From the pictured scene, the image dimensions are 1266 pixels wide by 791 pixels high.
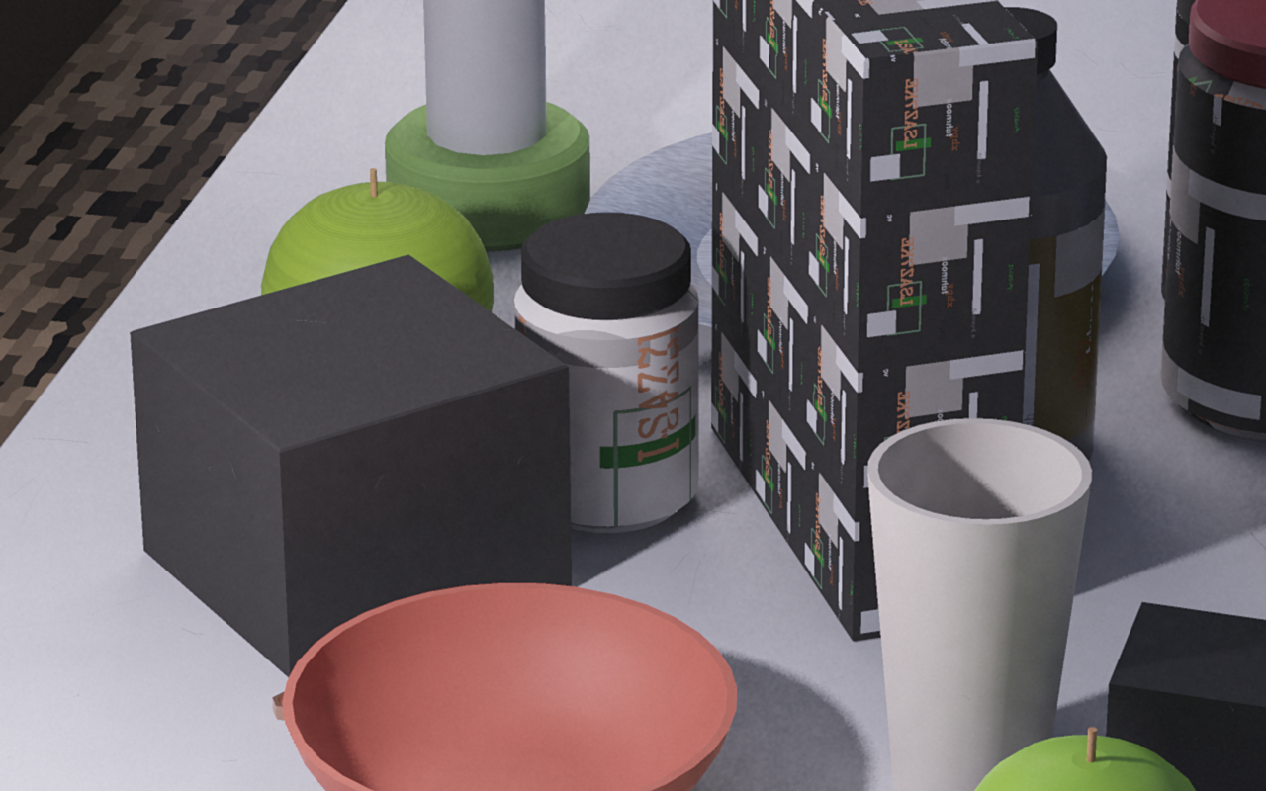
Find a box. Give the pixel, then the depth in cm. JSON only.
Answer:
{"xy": [862, 250], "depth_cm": 138.2}

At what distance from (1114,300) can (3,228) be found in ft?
5.309

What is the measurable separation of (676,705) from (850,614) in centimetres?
9.5

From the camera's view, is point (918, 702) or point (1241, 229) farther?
point (1241, 229)

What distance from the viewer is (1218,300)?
154.9 cm

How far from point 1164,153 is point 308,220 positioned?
39.6 centimetres

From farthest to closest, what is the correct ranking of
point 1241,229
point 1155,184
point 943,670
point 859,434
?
1. point 1155,184
2. point 1241,229
3. point 859,434
4. point 943,670

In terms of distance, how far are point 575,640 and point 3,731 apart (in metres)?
0.182

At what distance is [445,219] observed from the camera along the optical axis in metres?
1.573

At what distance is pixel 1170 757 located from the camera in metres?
1.330

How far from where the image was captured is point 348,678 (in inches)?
54.21

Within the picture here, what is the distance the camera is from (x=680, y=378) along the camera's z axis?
4.899 ft

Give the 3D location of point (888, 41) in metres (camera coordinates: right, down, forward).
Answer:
(0.078, -0.109, 1.366)

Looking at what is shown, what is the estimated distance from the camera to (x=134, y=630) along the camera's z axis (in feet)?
4.778

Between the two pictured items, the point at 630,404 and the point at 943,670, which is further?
the point at 630,404

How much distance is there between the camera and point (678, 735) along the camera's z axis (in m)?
1.365

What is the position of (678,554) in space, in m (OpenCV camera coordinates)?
(0.015, 0.053, 1.500)

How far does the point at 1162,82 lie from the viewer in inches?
73.00
